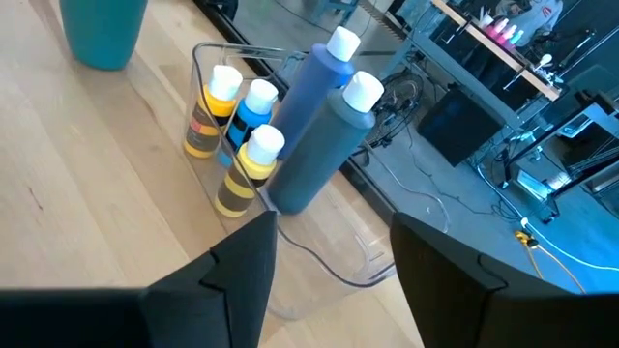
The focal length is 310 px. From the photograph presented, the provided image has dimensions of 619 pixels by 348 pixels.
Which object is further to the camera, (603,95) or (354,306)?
(603,95)

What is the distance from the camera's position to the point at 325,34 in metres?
3.18

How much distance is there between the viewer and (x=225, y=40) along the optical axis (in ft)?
1.71

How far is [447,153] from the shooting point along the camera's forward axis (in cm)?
263.7

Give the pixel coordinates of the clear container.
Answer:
(319,261)

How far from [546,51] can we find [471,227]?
1572mm

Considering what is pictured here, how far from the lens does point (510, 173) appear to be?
2.83m

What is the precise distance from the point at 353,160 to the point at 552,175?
3.46 meters

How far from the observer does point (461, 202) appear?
7.479 feet

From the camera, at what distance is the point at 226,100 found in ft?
0.95

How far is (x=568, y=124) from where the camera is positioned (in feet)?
8.72

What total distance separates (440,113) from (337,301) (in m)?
2.59

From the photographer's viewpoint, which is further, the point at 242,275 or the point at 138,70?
the point at 138,70

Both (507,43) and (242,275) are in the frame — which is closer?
(242,275)

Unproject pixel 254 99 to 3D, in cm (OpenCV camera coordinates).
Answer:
(-4.9, -6.7, 29.1)

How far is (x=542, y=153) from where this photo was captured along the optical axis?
3282mm

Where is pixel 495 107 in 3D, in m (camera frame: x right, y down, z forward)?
(1.476, -0.500, 2.455)

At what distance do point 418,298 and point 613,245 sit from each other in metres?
4.37
